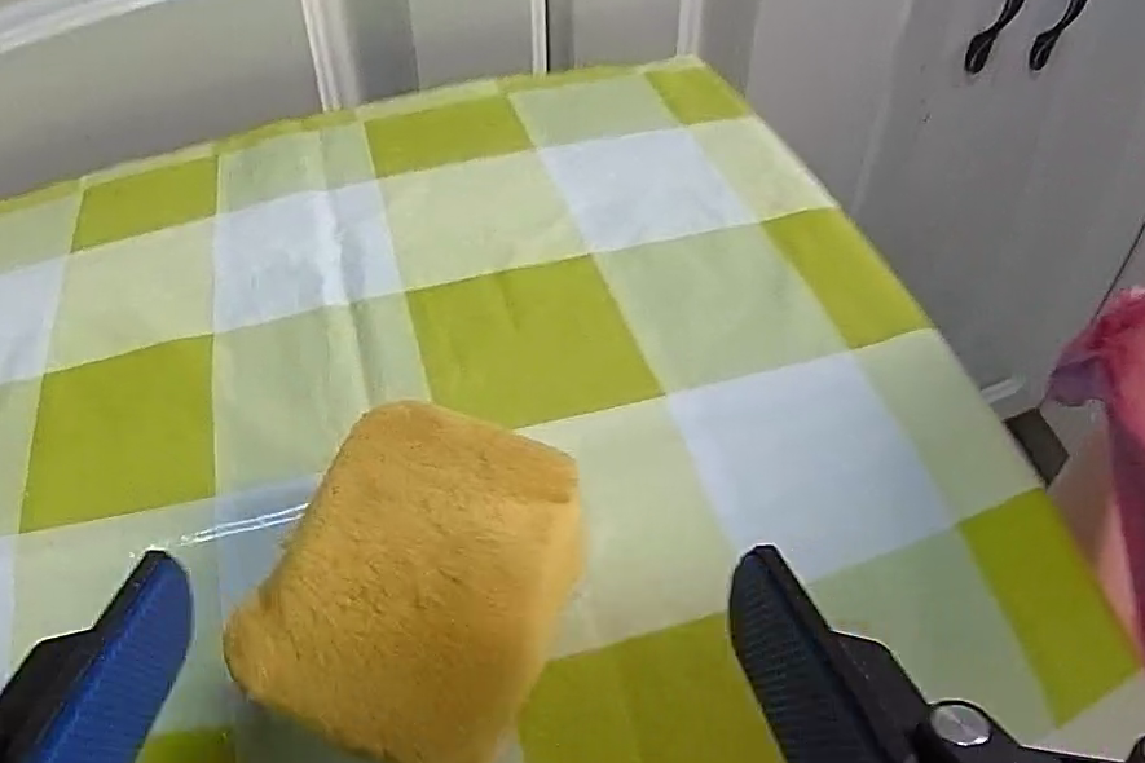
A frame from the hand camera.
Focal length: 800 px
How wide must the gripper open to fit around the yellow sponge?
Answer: 2.0 inches.
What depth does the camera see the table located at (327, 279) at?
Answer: 9.2 inches.
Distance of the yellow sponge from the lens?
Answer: 5.3 inches.
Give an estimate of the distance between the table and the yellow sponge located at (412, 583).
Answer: 4.7 inches.
